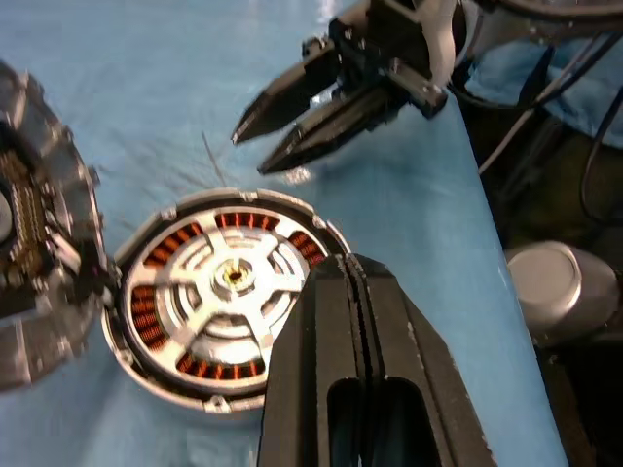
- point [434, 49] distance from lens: 19.3 cm.
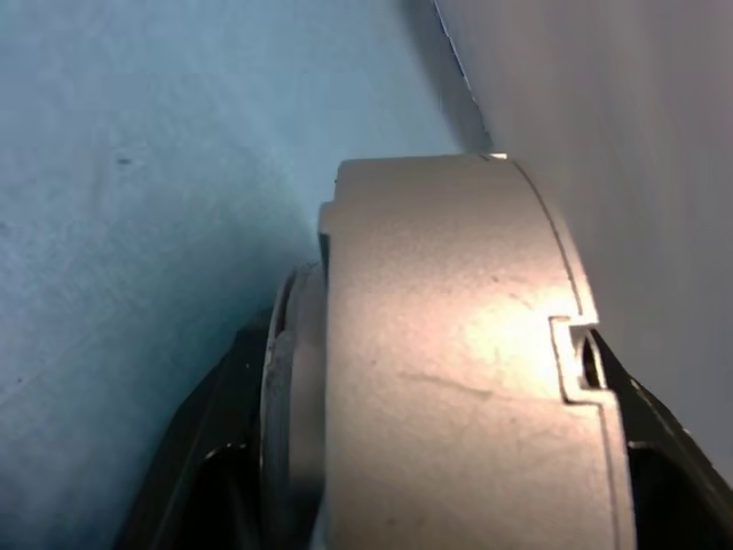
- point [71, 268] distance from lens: 8.0 cm.
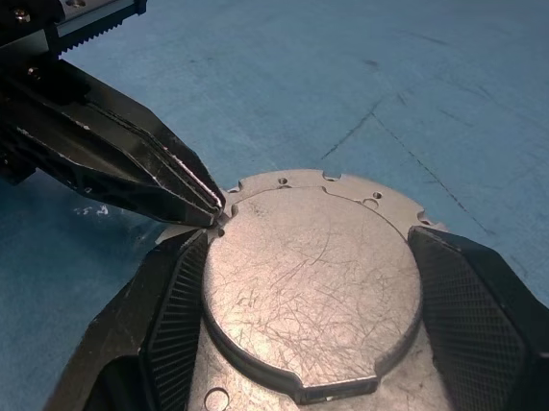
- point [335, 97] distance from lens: 22.2 cm.
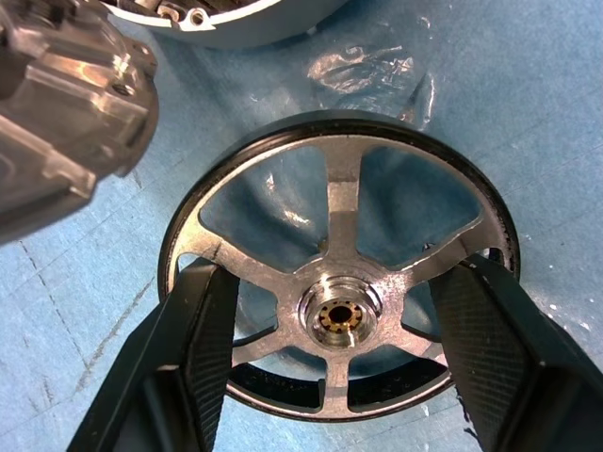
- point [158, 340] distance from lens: 6.5 cm.
